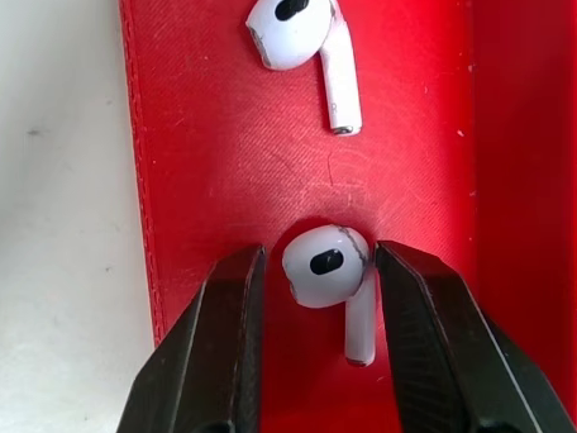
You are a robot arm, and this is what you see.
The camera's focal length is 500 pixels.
the red tray at (210, 147) depth estimate = 10.4 centimetres
further back: the point at (509, 385) or the point at (463, 95) = The point at (463, 95)
the point at (91, 17) to the red tray at (210, 147) dist = 3.5 centimetres
measured depth of the point at (200, 122) = 10.4 centimetres
measured depth of the point at (5, 43) = 9.9 centimetres
the point at (228, 191) depth = 10.6 centimetres
the point at (39, 232) camera range = 10.6 centimetres
point-to-point distance the point at (228, 191)–the point at (509, 385) = 6.5 centimetres
